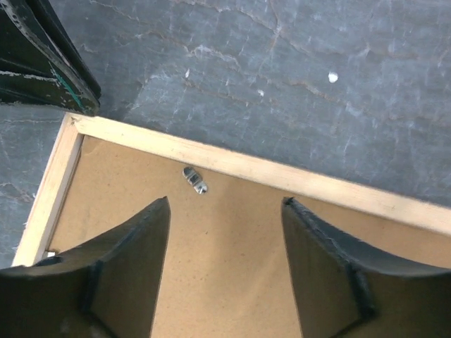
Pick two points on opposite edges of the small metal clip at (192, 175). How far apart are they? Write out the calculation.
Physical size ≈ 2.3 cm
Opposite edges: (185, 167), (205, 192)
Size in the image = √((205 - 185)² + (192 - 167)²) = 32 px
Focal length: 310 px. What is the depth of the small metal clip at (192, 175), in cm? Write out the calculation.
Distance from the camera = focal length × physical size / size in the image = 310 × 2.3 / 32 = 22.3 cm
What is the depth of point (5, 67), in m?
0.169
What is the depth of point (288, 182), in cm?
20.9
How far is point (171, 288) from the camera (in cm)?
20.9
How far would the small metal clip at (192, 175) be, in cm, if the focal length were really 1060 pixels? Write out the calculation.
Distance from the camera = focal length × physical size / size in the image = 1060 × 2.3 / 32 = 76.2 cm
